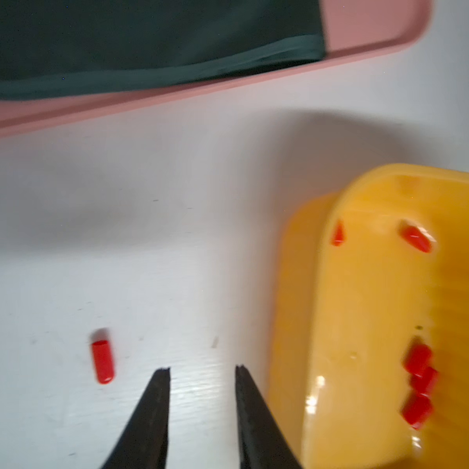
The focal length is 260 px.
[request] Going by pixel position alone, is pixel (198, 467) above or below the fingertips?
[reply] below
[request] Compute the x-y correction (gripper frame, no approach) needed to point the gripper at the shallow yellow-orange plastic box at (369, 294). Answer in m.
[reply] right 0.130 m; down 0.046 m
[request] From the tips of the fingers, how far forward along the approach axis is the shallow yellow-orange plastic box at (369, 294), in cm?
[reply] 9.9 cm
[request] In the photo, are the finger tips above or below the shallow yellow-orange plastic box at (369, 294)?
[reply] below
